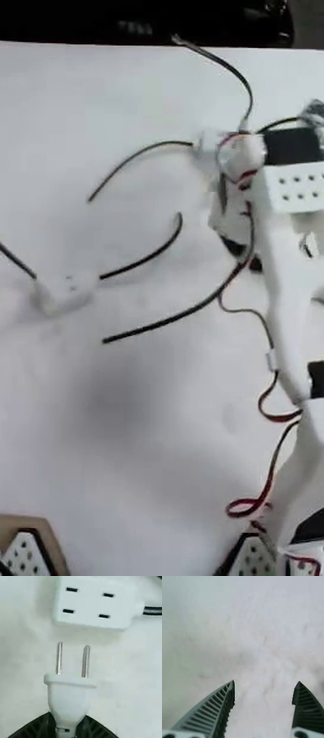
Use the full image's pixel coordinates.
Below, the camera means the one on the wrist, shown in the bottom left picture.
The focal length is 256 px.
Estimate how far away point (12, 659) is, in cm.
19.0
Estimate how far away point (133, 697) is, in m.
0.198
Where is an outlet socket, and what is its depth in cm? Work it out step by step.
Pixel: (92, 601)
Opposite edges: (55, 596), (143, 608)
Apparent size = sqrt((143 - 55)^2 + (608 - 596)^2) = 89 px
Real size: about 5.5 cm
Depth = focal length * real size / apparent size = 256 * 5.5 / 89 = 15.8 cm
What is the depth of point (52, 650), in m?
0.185
